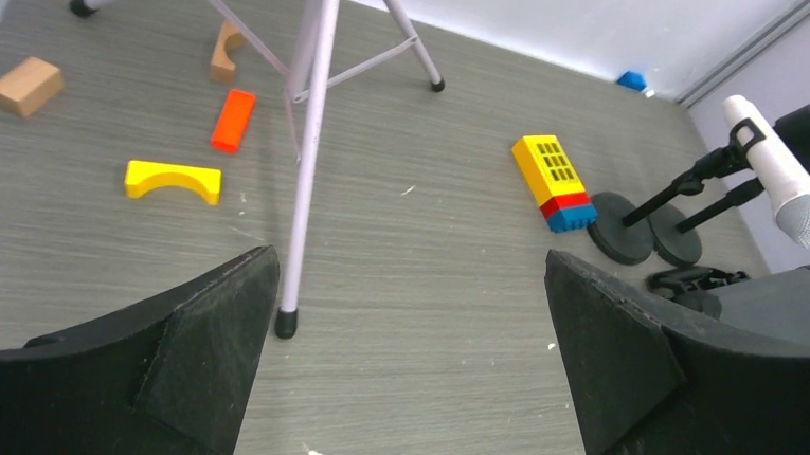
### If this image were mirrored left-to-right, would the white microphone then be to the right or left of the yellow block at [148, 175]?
Left

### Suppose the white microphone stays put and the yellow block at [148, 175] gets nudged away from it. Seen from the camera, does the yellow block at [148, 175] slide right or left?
Left

